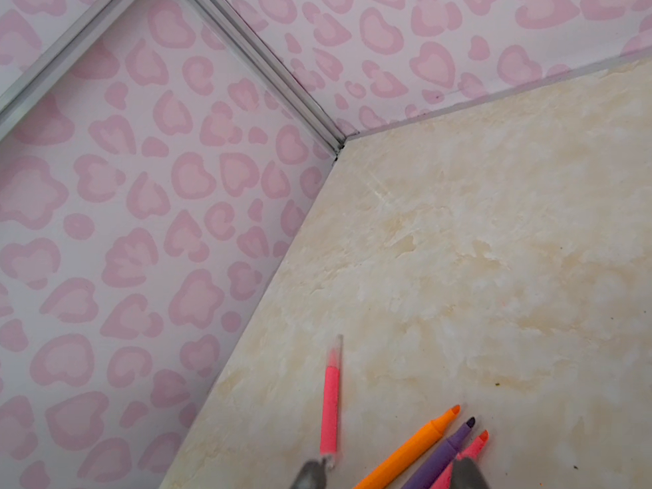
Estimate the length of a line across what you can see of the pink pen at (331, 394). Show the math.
Real size: about 13.0 cm
Edge pixels: (328, 459), (335, 339)
Size in pixels = sqrt((335 - 328)^2 + (459 - 339)^2) = 120 px
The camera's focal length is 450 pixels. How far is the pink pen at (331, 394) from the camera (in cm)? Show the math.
Depth = focal length * real size / size in pixels = 450 * 13.0 / 120 = 48.8 cm
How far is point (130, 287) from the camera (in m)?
0.661
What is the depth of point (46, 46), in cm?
59.5
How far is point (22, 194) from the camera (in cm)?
57.8
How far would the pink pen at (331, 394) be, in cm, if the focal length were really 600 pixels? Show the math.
Depth = focal length * real size / size in pixels = 600 * 13.0 / 120 = 65.0 cm
